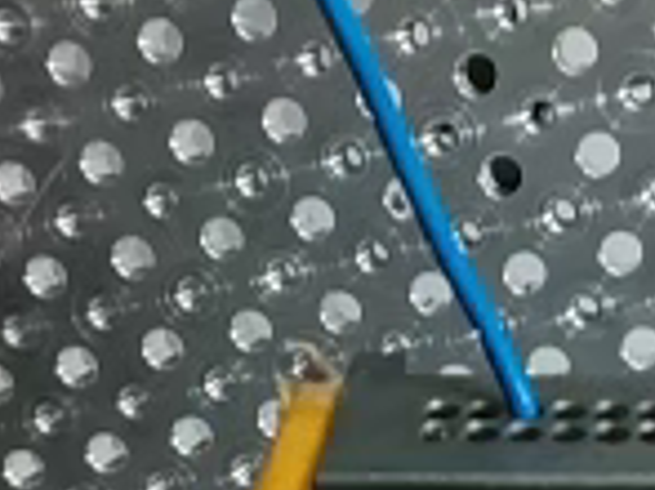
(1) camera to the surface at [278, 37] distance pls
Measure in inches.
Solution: The depth is 11 in.
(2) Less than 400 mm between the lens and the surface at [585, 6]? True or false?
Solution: True
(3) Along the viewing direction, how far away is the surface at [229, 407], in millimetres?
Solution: Depth: 292 mm.
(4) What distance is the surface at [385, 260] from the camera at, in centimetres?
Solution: 28 cm, roughly.
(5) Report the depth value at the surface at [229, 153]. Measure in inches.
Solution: Depth: 11 in.
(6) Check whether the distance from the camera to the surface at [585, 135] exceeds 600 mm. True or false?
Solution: False
